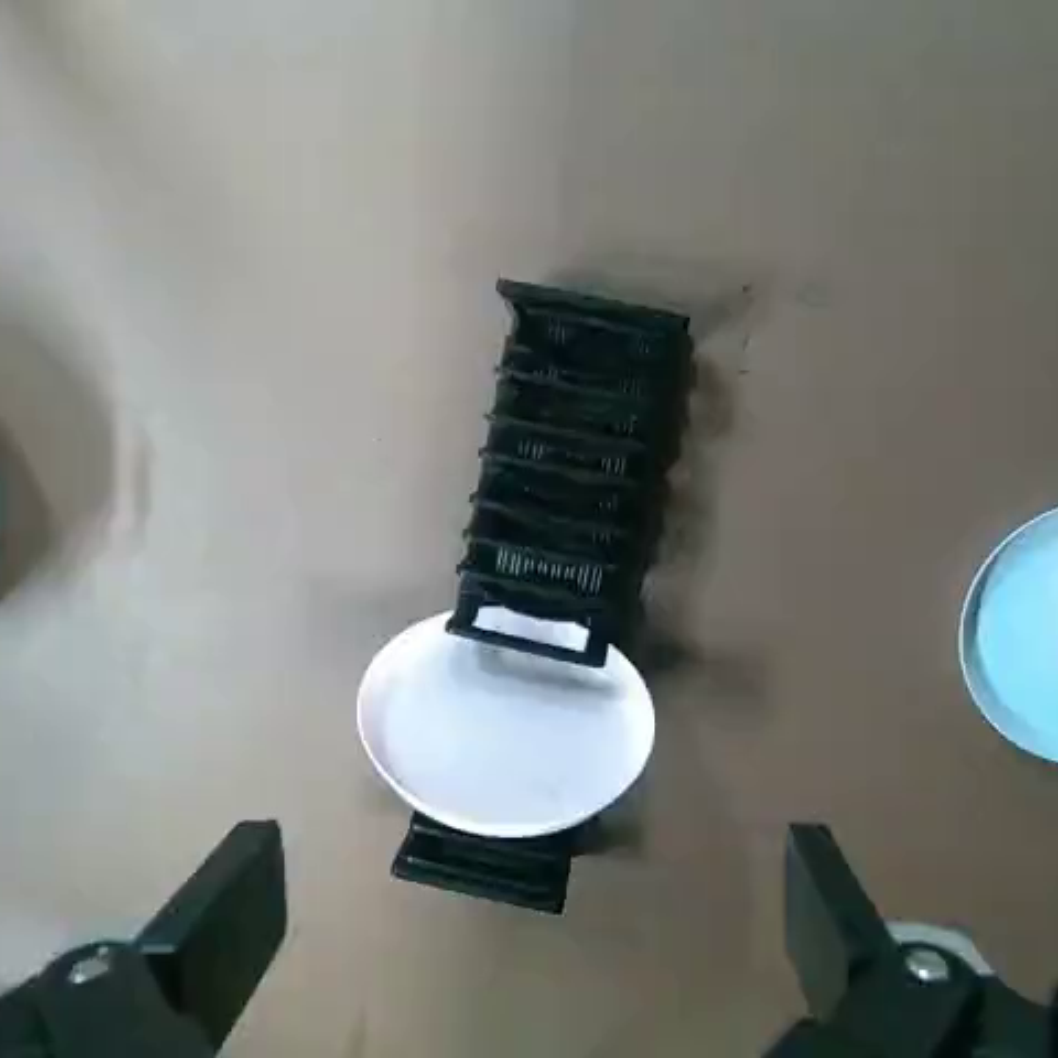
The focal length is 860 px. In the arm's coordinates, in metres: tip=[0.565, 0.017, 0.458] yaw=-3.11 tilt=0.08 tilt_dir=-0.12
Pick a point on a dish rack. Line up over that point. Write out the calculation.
Dish rack: pixel (587, 419)
Where the gripper would land: (624, 548)
Error right in the picture ≈ -0.023 m
Error up in the picture ≈ 0.086 m
Picture right, in the arm's axes = (cos(yaw), sin(yaw)) = (cos(-3.11), sin(-3.11)) = (-1.000, -0.032)
Picture up, in the arm's axes = (-sin(yaw), cos(yaw)) = (0.032, -1.000)
Move = error right × picture right + error up × picture up = -0.023 × (-1.000, -0.032) + 0.086 × (0.032, -1.000) = (0.026, -0.085) m
Target = tip + move = (0.565, 0.017) + (0.026, -0.085) = (0.591, -0.068) m
Distance to move = √(0.026² + (-0.085)²) = 0.089 m
Lined up to begin with (within 0.02 m)? 0.089 ≥ 0.02, so no
